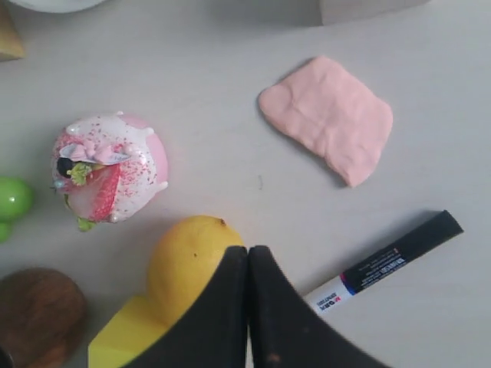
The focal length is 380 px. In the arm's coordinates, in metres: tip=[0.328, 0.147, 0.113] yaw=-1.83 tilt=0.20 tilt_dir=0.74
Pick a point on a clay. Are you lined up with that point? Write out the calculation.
Clay: pixel (321, 106)
Going straight down, the gripper lands at: (278, 173)
Gap right in the image: about 0.024 m
Gap up in the image: about 0.044 m
Image right, in the arm's axes = (cos(yaw), sin(yaw)) = (cos(-1.83), sin(-1.83)) = (-0.256, -0.967)
Image up, in the arm's axes = (-sin(yaw), cos(yaw)) = (0.967, -0.256)
Move = gap right * image right + gap up * image up = 0.024 * (-0.256, -0.967) + 0.044 * (0.967, -0.256) = (0.036, -0.034) m
Target = tip + move = (0.328, 0.147) + (0.036, -0.034) = (0.364, 0.113) m
Distance to move = sqrt(0.036^2 + (-0.034)^2) = 0.050 m
Lined up (within 0.02 m)? 0.050 >= 0.02, so no
